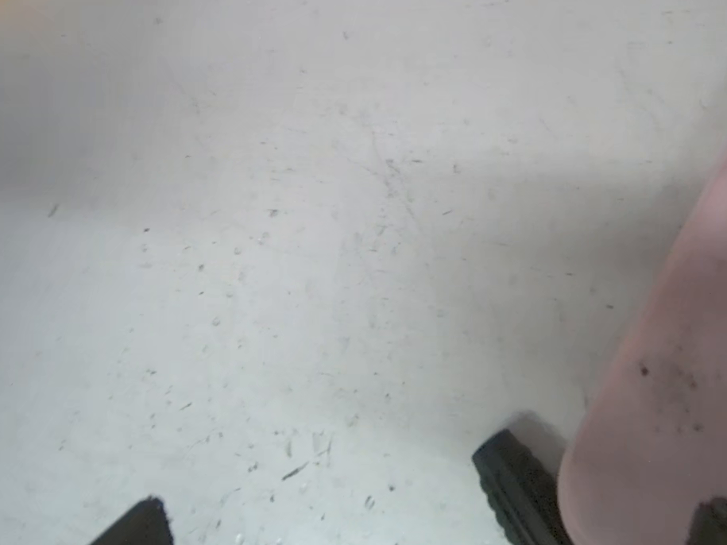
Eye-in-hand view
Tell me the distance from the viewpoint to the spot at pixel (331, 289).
21.3 cm
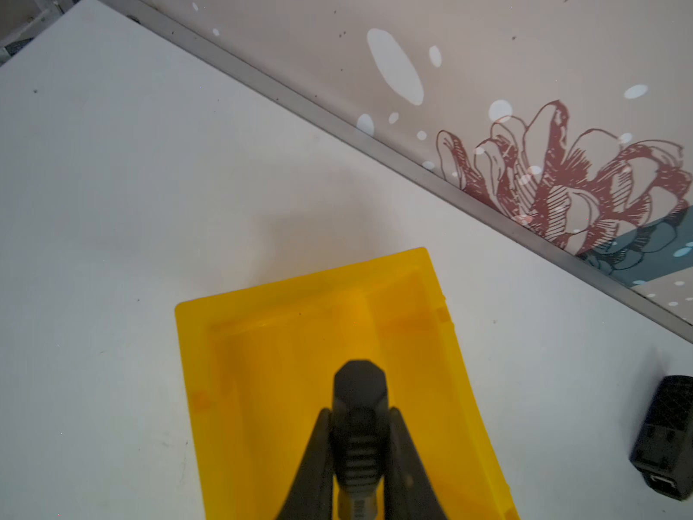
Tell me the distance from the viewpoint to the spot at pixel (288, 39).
24.1 cm
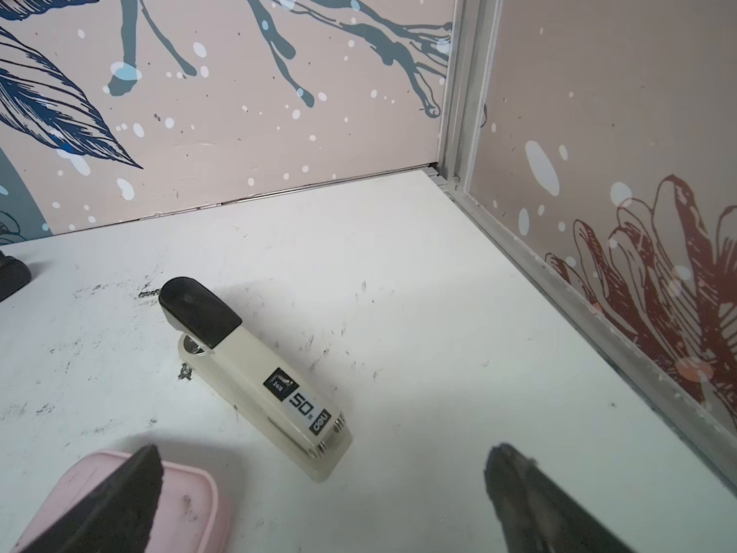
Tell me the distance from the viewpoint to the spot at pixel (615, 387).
23.4 cm
